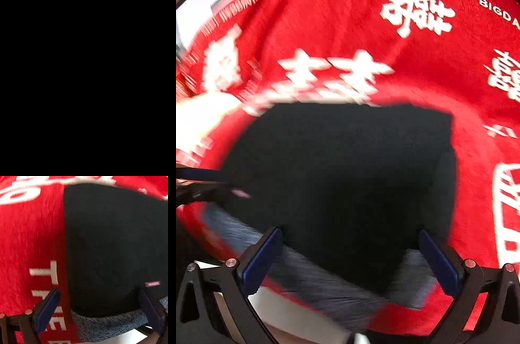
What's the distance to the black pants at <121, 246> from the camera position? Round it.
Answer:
4 inches.
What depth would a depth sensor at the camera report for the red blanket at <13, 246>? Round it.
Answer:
6 inches.
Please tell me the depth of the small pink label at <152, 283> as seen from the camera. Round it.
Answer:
4 inches.
